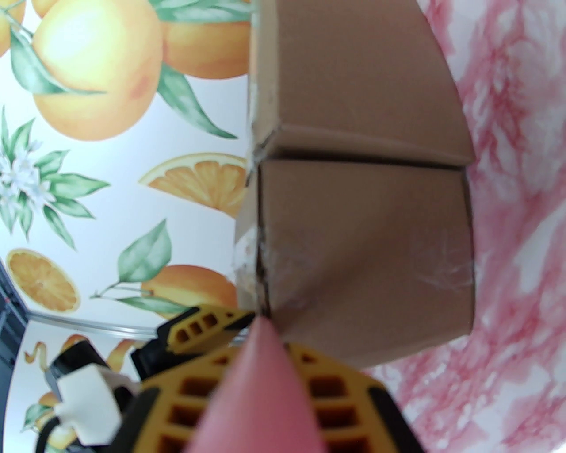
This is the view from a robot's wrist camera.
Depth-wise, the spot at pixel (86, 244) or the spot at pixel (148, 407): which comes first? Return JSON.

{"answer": "spot at pixel (148, 407)"}

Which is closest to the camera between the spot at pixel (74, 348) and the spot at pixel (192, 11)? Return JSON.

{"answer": "spot at pixel (74, 348)"}

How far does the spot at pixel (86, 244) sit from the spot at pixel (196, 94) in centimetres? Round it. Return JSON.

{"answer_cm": 46}

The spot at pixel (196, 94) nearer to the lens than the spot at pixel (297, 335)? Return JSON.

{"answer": false}

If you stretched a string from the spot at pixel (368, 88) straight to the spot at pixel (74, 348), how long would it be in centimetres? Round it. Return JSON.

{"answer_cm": 31}

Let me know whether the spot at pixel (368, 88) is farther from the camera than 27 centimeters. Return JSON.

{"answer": false}

